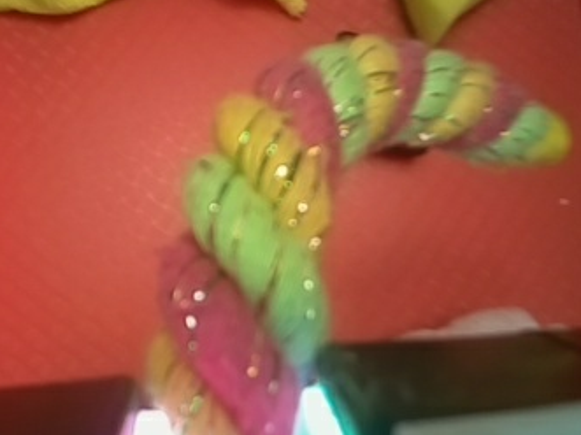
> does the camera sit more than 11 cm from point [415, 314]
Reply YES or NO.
YES
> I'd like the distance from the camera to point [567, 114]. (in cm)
Depth: 26.7 cm.
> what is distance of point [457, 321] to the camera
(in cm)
24.6 cm or so.
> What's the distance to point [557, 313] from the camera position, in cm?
Roughly 25.7 cm from the viewpoint.
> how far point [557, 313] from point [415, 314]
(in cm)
Estimated: 6.3 cm.
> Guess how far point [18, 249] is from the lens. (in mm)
It's 236 mm away.
